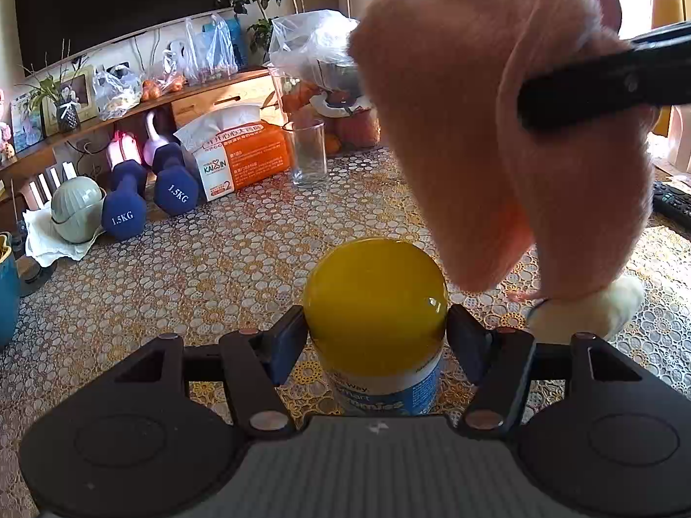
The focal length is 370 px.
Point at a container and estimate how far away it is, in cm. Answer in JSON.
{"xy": [381, 339], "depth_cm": 11.7}
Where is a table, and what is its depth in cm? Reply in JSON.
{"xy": [234, 252], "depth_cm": 36.2}
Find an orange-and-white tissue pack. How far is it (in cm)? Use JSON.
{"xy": [239, 158], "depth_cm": 46.0}
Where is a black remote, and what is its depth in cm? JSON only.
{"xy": [689, 212], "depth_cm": 33.0}
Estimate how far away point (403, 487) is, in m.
0.044
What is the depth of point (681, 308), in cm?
23.9
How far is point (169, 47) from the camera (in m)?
1.475
